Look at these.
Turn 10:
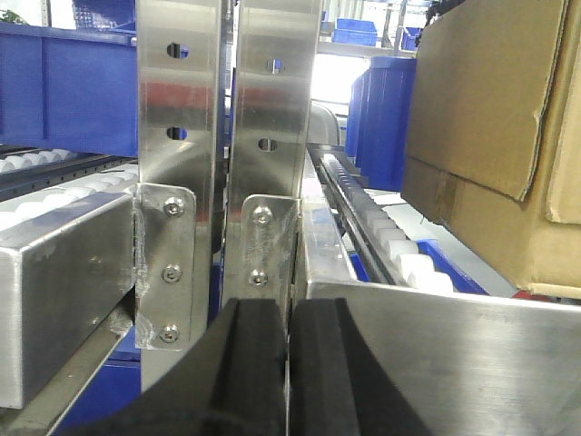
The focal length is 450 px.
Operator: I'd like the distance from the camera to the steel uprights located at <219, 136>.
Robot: about 28.3 cm
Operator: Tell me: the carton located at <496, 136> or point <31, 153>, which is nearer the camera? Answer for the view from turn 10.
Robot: the carton located at <496, 136>
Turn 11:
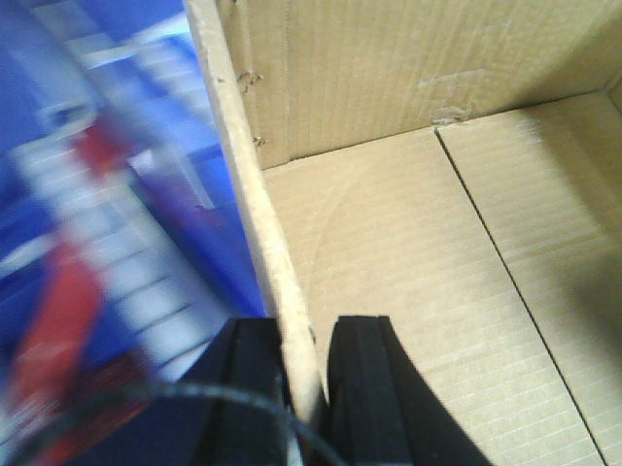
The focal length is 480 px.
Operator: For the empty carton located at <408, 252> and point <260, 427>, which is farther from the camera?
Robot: the empty carton located at <408, 252>
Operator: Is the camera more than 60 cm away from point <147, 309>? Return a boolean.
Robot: false
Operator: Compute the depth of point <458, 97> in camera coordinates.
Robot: about 32.9 cm
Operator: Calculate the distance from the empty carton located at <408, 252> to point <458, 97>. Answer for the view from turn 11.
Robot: about 11.3 cm
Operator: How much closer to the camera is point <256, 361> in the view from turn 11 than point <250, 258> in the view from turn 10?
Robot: 21.7 cm
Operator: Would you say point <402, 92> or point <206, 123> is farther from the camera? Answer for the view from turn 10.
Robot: point <402, 92>
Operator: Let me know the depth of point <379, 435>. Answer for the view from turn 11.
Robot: about 6.9 cm
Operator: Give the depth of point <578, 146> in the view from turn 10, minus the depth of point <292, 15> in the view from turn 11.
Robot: 3.7 cm
